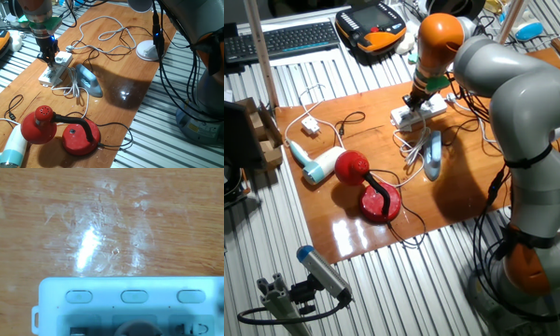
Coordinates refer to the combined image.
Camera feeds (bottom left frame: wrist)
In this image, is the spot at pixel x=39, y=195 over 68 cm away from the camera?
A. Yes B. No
B.
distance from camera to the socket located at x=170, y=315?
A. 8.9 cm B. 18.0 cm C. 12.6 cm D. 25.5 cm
D.
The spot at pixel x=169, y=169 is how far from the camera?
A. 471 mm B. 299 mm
B.
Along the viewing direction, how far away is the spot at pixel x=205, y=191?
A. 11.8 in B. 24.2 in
A.
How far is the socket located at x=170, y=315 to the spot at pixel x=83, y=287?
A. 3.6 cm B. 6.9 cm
B.
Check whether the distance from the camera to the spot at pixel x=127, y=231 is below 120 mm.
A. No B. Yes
A.
